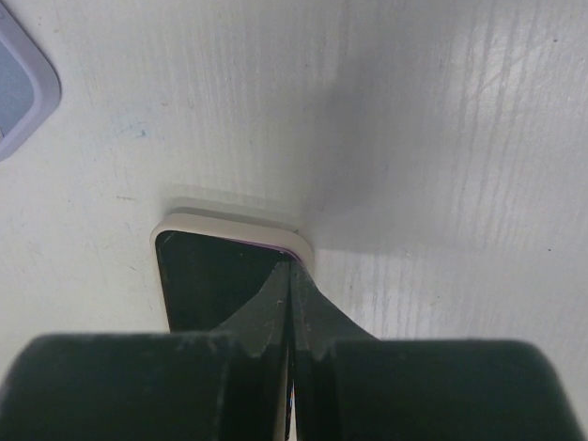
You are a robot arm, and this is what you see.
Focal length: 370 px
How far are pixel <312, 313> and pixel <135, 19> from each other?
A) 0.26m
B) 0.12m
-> B) 0.12m
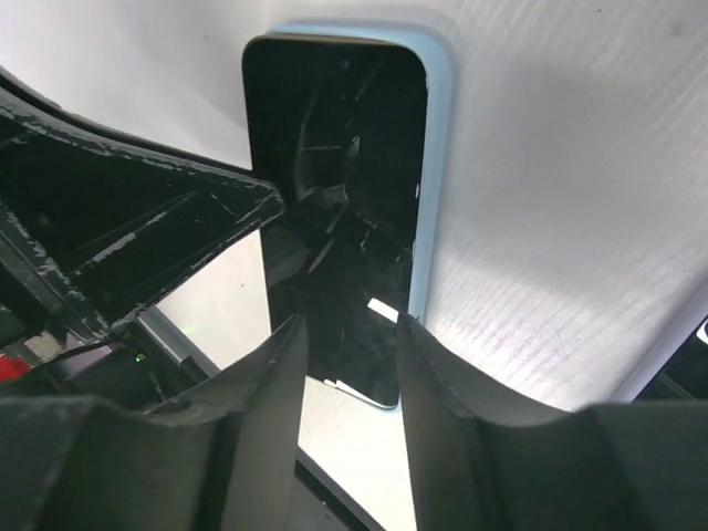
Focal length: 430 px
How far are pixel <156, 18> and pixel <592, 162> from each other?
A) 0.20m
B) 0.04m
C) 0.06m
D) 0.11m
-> A) 0.20m
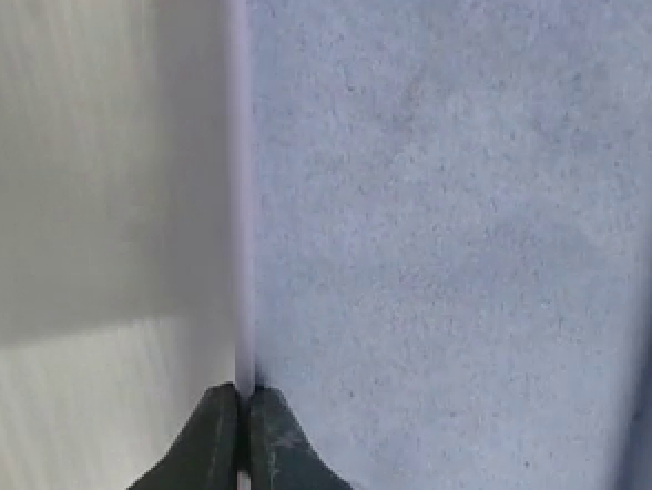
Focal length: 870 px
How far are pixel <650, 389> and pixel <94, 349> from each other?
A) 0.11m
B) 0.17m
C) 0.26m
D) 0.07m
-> A) 0.11m
